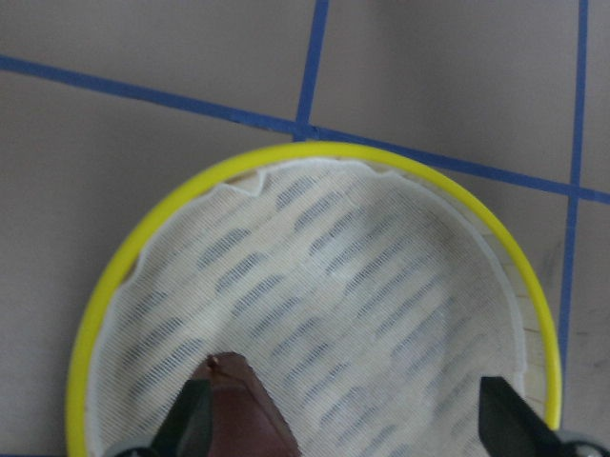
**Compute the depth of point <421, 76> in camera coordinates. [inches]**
Approx. 13.7 in.

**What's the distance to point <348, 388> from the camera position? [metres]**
Approx. 0.224 m.

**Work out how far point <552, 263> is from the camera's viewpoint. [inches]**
Approx. 14.3 in.

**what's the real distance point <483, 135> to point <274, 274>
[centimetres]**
Approx. 23.2 cm.

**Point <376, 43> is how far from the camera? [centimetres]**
Approx. 34.1 cm.

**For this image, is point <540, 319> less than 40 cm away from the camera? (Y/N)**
Y.

